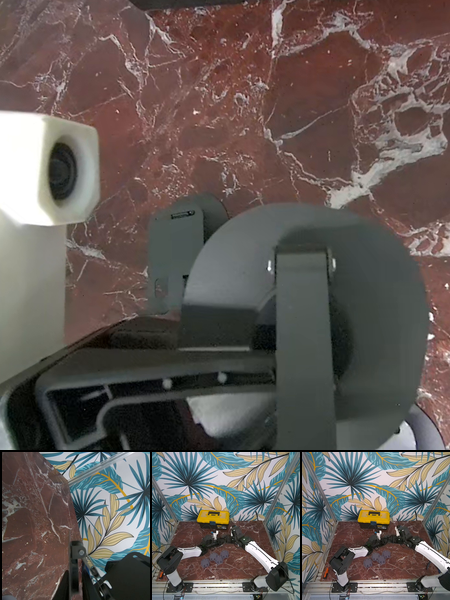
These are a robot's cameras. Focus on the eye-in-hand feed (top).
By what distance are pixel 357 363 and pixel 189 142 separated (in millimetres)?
307

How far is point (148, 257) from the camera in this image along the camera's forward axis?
0.414 m

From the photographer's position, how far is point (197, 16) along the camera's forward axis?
44.1 cm

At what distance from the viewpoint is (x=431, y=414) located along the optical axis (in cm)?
25.6

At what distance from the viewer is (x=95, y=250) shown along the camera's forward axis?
1.487ft

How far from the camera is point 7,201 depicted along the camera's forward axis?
0.467 ft

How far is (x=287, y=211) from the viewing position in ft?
0.478

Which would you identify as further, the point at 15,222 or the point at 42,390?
the point at 15,222

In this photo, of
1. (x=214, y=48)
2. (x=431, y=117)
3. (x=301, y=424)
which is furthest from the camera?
(x=214, y=48)

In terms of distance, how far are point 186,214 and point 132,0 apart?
0.229 metres

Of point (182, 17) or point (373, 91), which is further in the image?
point (182, 17)

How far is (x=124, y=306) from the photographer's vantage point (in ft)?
1.373

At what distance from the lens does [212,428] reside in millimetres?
146

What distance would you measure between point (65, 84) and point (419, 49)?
392 millimetres

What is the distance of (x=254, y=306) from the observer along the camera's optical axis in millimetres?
147

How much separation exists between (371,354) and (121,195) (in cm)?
34.9

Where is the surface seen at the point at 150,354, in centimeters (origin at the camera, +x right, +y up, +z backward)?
(-2.1, -3.6, -13.7)

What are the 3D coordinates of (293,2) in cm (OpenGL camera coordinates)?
(6.3, 18.1, -38.0)

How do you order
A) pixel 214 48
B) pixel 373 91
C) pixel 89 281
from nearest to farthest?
pixel 373 91, pixel 214 48, pixel 89 281

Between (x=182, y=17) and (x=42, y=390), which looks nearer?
(x=42, y=390)

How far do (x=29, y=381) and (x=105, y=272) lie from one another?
0.317m

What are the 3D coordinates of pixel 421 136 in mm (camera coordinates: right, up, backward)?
(141, 59, -293)

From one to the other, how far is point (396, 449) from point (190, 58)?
0.358 meters
